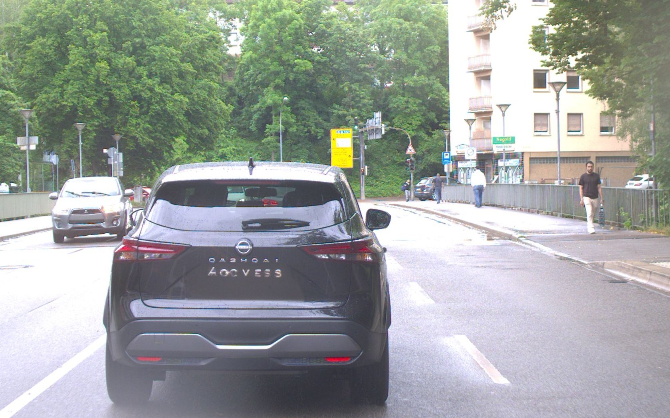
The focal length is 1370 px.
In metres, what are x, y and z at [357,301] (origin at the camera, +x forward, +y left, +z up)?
(7.96, -0.13, -0.54)

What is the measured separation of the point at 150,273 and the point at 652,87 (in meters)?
30.7

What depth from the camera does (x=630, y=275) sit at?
20.5 metres

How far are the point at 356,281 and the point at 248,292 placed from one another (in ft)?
2.08

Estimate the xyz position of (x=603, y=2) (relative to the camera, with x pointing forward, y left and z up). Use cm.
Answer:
(3236, -636, 487)

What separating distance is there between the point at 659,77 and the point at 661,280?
1316 cm

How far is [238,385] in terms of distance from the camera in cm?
793

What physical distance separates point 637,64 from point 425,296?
16.0 metres

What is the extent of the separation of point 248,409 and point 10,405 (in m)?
1.84

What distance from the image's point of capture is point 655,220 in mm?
31957

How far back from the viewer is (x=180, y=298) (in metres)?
7.97

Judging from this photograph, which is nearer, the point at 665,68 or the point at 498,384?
the point at 498,384

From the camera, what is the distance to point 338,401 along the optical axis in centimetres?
811

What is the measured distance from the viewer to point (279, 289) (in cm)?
799

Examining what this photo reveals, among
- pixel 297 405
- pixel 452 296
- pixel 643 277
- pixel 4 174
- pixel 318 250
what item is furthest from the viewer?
pixel 4 174

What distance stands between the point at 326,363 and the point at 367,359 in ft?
0.83

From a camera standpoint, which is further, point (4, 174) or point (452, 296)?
point (4, 174)

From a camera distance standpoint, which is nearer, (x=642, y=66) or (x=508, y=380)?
(x=508, y=380)

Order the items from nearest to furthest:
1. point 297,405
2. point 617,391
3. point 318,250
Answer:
1. point 318,250
2. point 297,405
3. point 617,391

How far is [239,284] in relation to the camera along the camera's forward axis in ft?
26.1

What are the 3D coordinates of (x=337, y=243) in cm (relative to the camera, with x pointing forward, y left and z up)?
(800, -2, -20)

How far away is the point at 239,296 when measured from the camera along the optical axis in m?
7.93

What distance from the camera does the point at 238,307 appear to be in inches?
314
